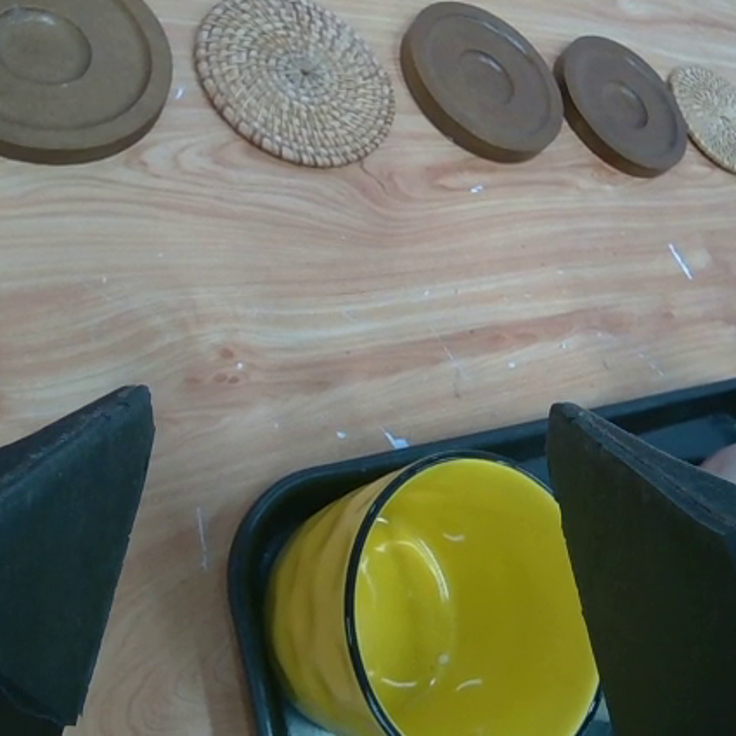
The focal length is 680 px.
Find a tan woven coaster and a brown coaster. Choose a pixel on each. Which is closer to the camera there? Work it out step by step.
Tan woven coaster: at (291, 77), depth ≈ 34.1 cm
Brown coaster: at (21, 44), depth ≈ 28.1 cm
Depths: 28.1 < 34.1
Closer to the camera: brown coaster
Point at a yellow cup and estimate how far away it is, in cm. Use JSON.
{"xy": [426, 610], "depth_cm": 26.1}
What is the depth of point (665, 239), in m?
0.434
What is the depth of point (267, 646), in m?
0.231
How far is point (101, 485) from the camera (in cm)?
12.0
